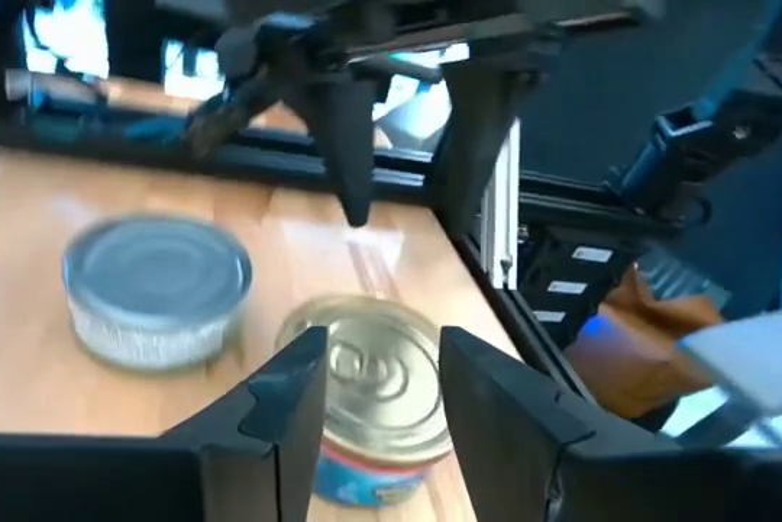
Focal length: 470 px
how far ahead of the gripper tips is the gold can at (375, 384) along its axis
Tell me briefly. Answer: Approx. 0.061 m.
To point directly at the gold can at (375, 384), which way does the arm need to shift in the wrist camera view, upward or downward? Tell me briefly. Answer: Should be down.
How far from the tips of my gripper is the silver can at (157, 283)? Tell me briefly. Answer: Estimated at 0.139 m.
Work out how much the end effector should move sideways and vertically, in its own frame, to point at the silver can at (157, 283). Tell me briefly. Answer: Shift 0.091 m left and 0.025 m down.
